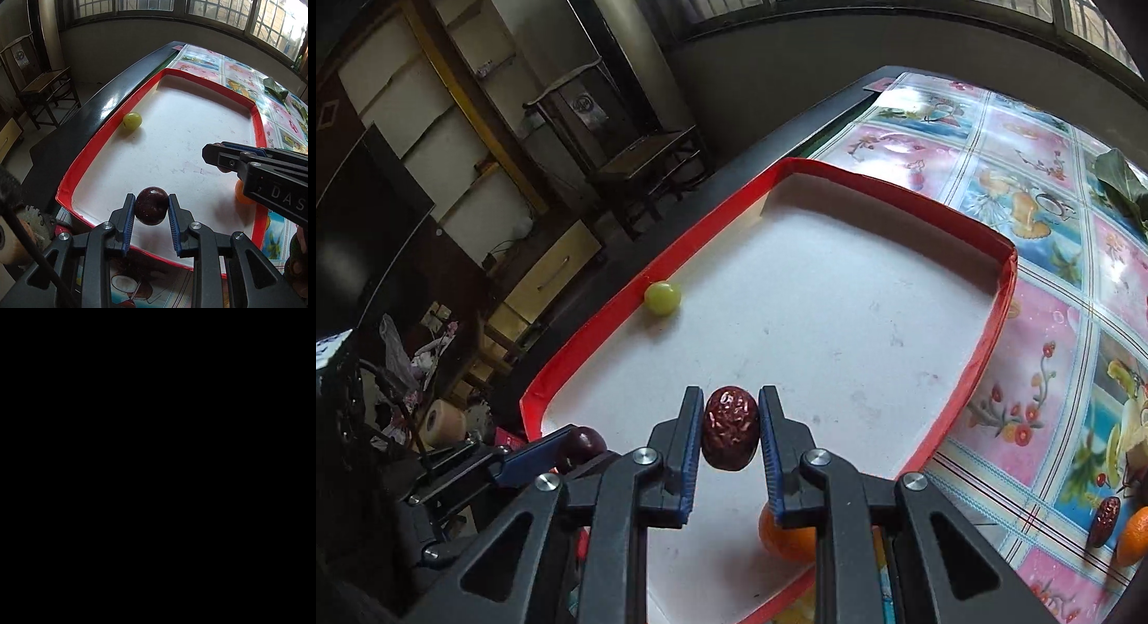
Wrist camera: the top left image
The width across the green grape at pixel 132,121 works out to 2.6 cm.
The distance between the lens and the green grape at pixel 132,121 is 18.0 cm.
